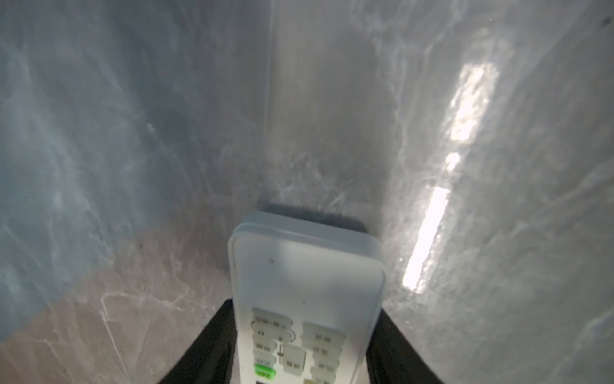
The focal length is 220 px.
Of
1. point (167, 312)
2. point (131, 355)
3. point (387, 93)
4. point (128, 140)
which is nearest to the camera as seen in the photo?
point (387, 93)

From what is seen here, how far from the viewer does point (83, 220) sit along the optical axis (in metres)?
0.114

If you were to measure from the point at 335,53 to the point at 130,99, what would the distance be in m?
0.077

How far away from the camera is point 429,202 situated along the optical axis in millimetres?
74

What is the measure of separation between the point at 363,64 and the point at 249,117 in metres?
0.039

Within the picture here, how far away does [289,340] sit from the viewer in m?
0.087

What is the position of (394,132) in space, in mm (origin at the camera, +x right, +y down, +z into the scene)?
(30, -16, 67)

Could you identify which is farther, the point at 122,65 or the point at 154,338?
the point at 154,338

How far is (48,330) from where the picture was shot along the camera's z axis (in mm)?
173

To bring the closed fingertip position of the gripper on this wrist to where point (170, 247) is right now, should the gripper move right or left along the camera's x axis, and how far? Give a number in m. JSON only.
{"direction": "left", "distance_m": 0.064}

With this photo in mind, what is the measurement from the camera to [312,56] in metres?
0.064

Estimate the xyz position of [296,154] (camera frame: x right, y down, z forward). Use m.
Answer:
(-0.001, -0.010, 0.076)

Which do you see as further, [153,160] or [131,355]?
[131,355]

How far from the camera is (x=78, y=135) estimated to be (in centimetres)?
9.3

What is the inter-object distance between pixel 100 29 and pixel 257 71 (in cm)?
5.8

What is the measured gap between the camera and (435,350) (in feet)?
0.333

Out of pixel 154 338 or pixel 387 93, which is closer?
pixel 387 93

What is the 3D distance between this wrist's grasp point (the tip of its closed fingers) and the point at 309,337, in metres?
0.012

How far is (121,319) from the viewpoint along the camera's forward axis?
14.5cm

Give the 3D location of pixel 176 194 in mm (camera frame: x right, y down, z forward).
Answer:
(-55, 4, 95)

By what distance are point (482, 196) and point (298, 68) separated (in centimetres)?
7.1

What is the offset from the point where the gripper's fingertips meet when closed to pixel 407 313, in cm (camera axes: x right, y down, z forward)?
(4.9, 0.3, 0.2)

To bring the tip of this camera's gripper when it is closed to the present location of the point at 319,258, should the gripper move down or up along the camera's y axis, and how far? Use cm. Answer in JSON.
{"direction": "up", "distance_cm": 2.9}

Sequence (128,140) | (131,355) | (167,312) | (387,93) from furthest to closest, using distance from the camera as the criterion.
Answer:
(131,355), (167,312), (128,140), (387,93)

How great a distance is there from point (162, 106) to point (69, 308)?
17.4 cm

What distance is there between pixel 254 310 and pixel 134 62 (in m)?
0.096

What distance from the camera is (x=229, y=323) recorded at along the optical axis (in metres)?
0.082
